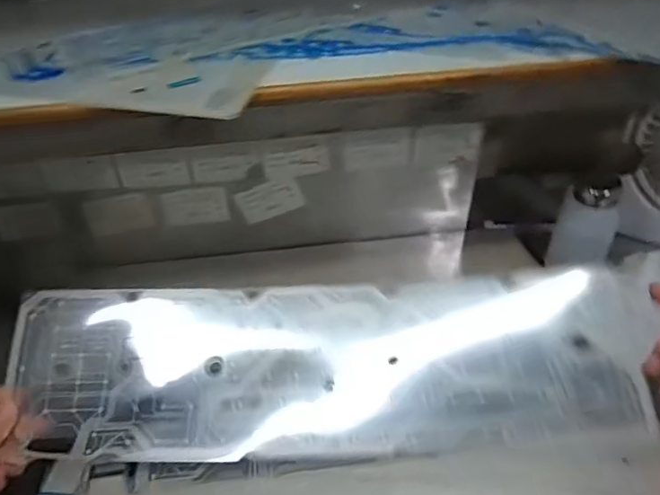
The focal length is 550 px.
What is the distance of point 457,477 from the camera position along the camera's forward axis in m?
0.334

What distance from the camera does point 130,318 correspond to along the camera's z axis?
40.0cm

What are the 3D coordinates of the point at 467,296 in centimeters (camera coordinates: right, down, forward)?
(10.0, 3.5, 39.7)

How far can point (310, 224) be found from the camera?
1.761ft

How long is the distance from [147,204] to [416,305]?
10.62 inches

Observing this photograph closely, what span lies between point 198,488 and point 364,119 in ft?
0.857

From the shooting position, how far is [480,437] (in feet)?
1.148

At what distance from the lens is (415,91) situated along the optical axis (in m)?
0.347

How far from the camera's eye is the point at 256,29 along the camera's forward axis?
39.5 cm

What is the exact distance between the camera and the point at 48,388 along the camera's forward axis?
377 millimetres

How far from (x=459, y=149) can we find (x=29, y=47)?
356 millimetres

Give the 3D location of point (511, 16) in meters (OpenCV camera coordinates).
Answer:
(0.132, -0.168, 0.402)

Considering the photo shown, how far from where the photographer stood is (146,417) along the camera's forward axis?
1.201 feet

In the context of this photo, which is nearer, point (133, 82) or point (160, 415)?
point (133, 82)

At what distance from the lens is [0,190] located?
47.7cm

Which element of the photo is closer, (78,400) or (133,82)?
(133,82)

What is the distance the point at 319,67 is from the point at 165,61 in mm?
99

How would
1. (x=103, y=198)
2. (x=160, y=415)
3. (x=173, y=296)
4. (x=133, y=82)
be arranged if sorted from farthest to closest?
(x=103, y=198) > (x=173, y=296) > (x=160, y=415) > (x=133, y=82)

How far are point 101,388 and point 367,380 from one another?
0.187m

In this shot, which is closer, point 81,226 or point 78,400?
point 78,400

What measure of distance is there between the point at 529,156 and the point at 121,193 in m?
0.550

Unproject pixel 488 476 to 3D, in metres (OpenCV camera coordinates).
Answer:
(0.098, 0.141, 0.334)

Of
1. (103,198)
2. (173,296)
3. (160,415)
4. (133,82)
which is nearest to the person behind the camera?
(133,82)
